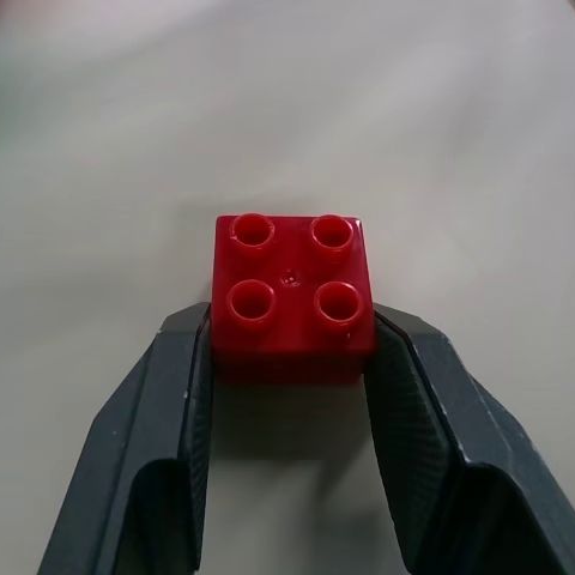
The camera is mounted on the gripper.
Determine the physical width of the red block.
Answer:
2.9 cm.
